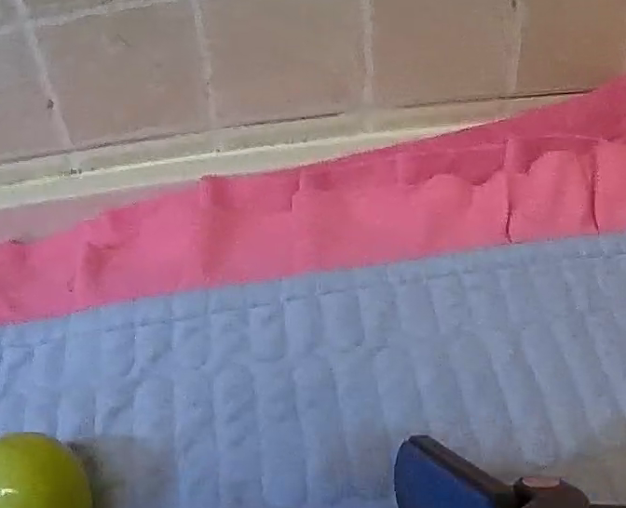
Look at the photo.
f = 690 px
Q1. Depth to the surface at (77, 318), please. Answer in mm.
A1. Looks like 292 millimeters.

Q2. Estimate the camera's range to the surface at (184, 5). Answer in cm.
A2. 28.4 centimeters from the camera.

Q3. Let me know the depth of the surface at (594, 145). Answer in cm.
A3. Looks like 32.2 centimeters.

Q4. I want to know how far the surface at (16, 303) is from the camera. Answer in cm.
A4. That's 30.1 centimeters.

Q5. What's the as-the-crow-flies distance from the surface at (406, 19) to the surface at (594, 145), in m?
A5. approx 0.111 meters

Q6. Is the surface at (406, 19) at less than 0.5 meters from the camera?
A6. Yep.

